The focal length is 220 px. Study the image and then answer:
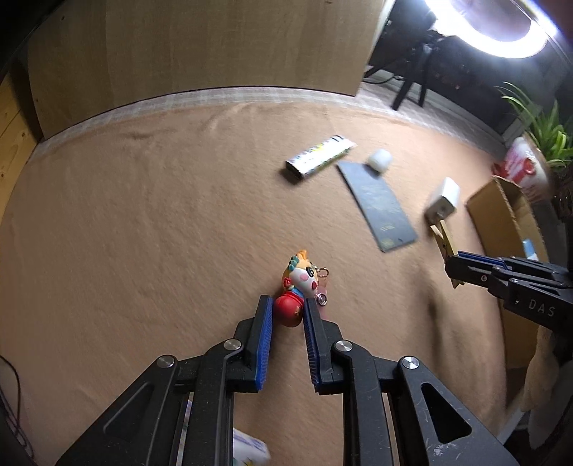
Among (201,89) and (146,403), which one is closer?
(146,403)

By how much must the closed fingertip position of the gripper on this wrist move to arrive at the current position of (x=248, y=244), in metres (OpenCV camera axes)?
(-0.028, -0.035, 0.026)

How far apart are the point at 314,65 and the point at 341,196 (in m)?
0.222

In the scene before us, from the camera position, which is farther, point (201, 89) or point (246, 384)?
point (201, 89)

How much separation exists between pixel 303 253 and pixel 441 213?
0.160 metres

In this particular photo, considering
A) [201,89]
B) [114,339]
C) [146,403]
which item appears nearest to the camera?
[146,403]

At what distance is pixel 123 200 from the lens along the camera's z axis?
151 mm

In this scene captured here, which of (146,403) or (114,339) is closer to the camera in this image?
(146,403)

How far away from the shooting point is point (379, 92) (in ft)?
1.095

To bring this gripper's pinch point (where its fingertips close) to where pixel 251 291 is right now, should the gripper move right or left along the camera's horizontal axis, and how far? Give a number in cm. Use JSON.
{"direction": "left", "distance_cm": 2.4}

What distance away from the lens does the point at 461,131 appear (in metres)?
0.382

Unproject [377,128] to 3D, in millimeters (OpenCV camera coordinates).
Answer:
(122, -159, 255)

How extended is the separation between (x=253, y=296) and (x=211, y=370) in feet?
0.266

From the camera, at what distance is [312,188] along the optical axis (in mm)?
188

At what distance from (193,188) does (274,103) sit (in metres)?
0.158

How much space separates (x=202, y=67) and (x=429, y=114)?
0.465m

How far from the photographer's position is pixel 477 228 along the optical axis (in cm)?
22.0

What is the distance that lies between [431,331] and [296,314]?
0.135m

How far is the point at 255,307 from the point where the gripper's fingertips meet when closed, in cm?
2.4

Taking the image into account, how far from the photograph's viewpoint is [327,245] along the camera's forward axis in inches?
6.62

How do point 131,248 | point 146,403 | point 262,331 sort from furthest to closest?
1. point 131,248
2. point 262,331
3. point 146,403

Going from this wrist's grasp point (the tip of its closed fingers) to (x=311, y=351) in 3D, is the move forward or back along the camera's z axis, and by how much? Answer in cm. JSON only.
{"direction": "back", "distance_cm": 5.1}

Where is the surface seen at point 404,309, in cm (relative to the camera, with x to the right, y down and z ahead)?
(9.6, 5.3, 15.8)

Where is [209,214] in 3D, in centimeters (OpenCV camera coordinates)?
(-6.0, -2.3, 16.0)

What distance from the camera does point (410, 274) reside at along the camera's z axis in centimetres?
17.2

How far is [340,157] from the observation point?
21.2 cm

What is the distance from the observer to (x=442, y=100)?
42.0 cm
